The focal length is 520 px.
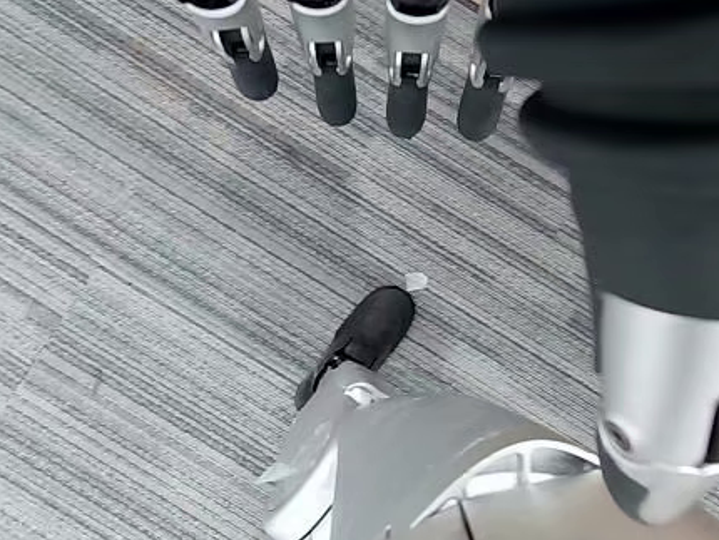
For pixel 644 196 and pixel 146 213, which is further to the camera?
pixel 146 213

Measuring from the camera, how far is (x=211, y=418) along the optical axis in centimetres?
63.1

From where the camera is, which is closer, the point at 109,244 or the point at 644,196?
the point at 644,196

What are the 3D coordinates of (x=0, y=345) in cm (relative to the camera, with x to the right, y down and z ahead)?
(-42.5, 8.9, 63.2)

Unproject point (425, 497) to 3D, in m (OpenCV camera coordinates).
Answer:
(0.024, 0.082, 0.188)

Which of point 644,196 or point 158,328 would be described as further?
point 158,328

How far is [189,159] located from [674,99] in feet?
2.12

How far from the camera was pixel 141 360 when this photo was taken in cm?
63.3

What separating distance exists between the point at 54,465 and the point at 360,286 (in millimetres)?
417

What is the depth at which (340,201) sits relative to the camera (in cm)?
64.5

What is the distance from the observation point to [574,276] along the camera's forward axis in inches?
25.49

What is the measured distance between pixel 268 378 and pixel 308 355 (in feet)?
0.18

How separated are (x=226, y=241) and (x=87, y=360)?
0.21 meters

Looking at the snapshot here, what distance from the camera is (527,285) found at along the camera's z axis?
64.4cm

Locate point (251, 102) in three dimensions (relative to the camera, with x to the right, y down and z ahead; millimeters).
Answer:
(-133, -207, 650)

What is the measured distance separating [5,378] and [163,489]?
22.7cm

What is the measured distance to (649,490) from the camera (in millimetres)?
96

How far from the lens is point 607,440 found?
0.311ft

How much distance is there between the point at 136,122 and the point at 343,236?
0.941ft

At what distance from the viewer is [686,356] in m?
0.07

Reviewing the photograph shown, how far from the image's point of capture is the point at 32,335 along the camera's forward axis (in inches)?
24.92
